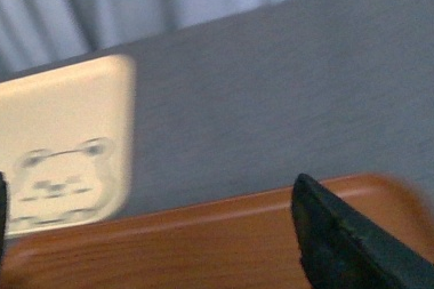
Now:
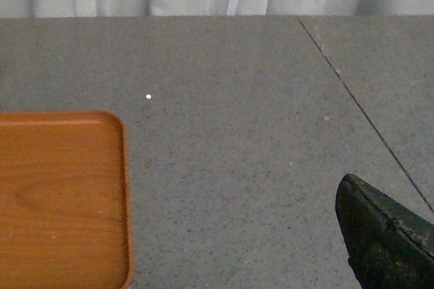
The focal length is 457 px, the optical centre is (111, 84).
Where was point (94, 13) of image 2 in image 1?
[258, 1]
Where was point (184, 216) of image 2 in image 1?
out of view
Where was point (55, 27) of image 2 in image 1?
[212, 35]
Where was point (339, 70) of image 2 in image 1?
out of view
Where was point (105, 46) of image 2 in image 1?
[297, 48]
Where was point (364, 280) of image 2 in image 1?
on the gripper
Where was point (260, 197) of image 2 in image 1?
out of view
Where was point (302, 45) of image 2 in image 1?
out of view
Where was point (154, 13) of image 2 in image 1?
out of view
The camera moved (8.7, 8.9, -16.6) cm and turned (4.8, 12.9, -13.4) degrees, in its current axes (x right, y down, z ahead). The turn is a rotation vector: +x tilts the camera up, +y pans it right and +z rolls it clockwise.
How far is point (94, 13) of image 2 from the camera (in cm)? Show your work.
Match in image 1: (258, 1)
Lens distortion: small
With the camera's turn undone = (258, 1) rotated by (-4.8, -12.9, 13.4) degrees = (160, 65)
Shift in x = 160 - 94 = 66 px
Pixels from centre = 160 - 111 = 49 px
Depth = (focal length · move right - pixels from centre · move ahead) / shift = (457 · 8.7 - 49 · (-16.6)) / 66 = (3975.9 - (-813.4)) / 66 = 4789.3 / 66 = 72.6 cm
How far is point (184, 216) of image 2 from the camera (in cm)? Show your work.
Match in image 1: out of view, so can't triangulate
Estimated depth ≈ 38.9 cm
